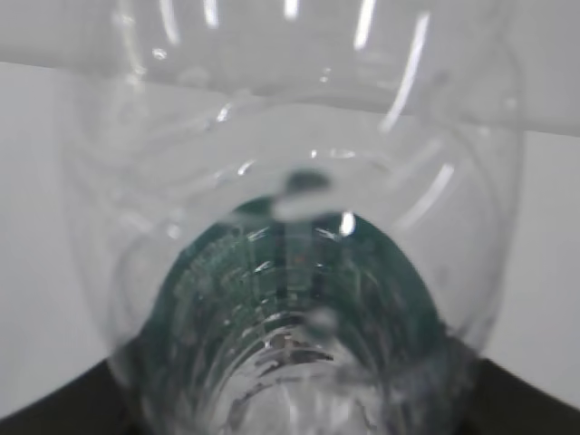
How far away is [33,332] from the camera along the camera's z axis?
0.305 meters

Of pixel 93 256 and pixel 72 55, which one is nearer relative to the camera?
pixel 93 256

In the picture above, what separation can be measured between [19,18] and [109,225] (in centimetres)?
22.2

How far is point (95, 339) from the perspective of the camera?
30.9 centimetres

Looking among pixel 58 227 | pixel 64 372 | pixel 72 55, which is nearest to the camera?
pixel 64 372

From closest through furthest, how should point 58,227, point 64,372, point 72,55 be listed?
1. point 64,372
2. point 58,227
3. point 72,55

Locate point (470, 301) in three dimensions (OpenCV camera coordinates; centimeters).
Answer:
(14.5, 8.1, 36.3)

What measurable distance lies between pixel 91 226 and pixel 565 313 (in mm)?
397

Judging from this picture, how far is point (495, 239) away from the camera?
40.7cm

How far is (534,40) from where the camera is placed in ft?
1.395

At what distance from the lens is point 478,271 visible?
1.259 feet

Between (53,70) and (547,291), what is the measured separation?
520 mm

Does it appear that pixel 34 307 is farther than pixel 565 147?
No

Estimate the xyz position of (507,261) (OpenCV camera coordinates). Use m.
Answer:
(0.193, 0.054, 0.403)

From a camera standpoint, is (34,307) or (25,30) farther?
(25,30)

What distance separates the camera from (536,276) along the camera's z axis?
39.8cm

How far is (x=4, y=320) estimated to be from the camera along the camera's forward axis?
307 mm

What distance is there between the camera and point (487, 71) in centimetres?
44.8

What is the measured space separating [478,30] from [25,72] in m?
0.453

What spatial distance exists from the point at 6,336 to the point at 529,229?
44.6 centimetres

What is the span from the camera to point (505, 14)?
1.336 feet

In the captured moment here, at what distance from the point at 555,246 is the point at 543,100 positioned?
16.4 centimetres

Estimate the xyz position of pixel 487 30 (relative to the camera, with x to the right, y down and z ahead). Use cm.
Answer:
(18.2, -16.0, 42.0)
